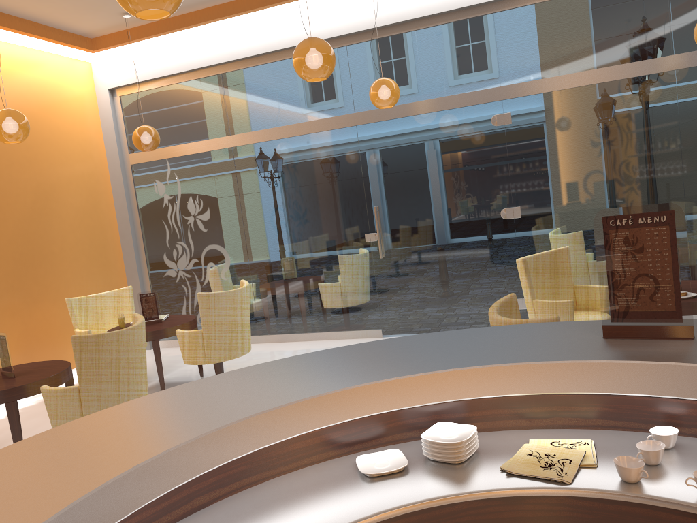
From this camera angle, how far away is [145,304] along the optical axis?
19.9 feet

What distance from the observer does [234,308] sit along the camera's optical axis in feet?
18.1

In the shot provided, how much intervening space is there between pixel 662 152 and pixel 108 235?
660 cm

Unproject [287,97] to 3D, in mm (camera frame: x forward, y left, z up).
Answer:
(7173, 724, 1953)

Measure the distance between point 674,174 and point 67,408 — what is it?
18.8 ft

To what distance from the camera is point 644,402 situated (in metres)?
1.85

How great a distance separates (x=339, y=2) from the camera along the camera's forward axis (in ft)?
22.1

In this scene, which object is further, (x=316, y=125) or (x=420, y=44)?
(x=316, y=125)

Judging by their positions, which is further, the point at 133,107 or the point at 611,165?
the point at 133,107

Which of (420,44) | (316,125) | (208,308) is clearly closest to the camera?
(208,308)

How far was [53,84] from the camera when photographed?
286 inches

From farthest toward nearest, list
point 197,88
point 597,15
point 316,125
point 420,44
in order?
point 197,88, point 316,125, point 420,44, point 597,15

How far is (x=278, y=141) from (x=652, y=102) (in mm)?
4074

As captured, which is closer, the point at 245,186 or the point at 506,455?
the point at 506,455

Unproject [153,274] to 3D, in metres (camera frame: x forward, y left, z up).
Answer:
(8.14, 2.63, -0.17)

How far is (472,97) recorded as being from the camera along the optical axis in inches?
255

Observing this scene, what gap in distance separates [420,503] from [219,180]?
650cm

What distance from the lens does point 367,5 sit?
21.8 feet

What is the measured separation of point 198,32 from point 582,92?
4442 mm

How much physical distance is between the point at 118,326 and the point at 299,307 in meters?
2.18

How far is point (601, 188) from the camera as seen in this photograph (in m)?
6.19

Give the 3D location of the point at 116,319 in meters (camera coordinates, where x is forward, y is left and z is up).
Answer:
(6.87, 2.64, -0.66)

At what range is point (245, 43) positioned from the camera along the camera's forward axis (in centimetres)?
716
